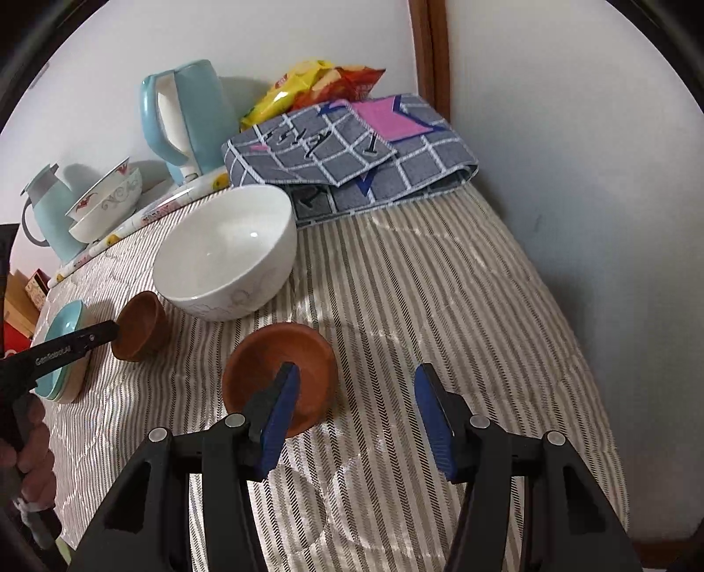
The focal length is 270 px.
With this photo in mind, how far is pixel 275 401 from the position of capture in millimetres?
84

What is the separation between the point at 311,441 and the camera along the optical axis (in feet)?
0.483

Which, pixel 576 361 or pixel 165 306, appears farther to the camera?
pixel 165 306

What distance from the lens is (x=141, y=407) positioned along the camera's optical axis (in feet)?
0.542

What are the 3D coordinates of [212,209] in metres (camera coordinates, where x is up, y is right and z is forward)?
(0.083, -0.133, 0.210)

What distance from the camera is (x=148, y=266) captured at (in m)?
0.268

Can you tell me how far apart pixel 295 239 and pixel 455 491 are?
0.196 metres

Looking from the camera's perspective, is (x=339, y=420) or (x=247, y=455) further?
(x=339, y=420)

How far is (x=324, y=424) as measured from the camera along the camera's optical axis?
153 mm

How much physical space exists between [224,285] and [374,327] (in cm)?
10.2

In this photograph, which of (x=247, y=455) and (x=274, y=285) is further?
(x=274, y=285)

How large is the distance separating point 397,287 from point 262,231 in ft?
0.394

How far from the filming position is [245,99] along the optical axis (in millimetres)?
374

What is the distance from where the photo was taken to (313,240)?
239 mm

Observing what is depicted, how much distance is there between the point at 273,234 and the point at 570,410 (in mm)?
259

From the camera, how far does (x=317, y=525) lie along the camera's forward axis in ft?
0.384

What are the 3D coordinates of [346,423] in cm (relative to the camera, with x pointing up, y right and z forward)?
(-7.4, -0.7, 15.2)
